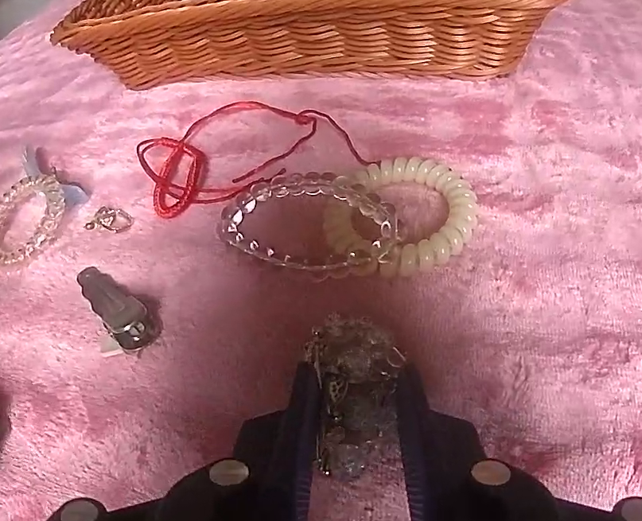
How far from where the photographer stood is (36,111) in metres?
0.297

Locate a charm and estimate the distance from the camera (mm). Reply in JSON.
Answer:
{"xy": [108, 220], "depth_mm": 201}

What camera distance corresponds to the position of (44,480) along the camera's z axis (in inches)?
4.89

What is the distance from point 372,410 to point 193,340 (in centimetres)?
6.3

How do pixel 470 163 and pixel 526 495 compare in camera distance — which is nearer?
pixel 526 495

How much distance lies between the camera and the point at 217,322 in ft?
0.507

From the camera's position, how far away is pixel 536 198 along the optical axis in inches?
6.68

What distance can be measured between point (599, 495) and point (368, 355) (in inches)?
2.89

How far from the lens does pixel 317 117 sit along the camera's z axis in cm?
22.4

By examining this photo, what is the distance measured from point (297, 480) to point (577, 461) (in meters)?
0.075

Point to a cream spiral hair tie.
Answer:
(425, 215)

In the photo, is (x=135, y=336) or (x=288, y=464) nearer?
(x=288, y=464)

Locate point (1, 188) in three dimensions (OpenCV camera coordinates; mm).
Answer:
(-185, -41, 237)

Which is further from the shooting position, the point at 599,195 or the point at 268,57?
the point at 268,57

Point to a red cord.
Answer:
[202,159]

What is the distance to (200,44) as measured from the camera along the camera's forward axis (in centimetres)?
23.8

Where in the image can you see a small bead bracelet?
[23, 223]

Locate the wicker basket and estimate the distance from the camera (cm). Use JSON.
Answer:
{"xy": [313, 32], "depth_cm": 22.1}

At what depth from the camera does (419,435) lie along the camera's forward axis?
0.296 feet

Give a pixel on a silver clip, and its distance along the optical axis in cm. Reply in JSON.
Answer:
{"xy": [118, 310], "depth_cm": 15.6}

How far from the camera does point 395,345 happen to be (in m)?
0.138

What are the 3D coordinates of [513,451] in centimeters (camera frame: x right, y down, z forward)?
(4.8, 4.9, 11.2)

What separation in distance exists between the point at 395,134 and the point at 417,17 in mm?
55
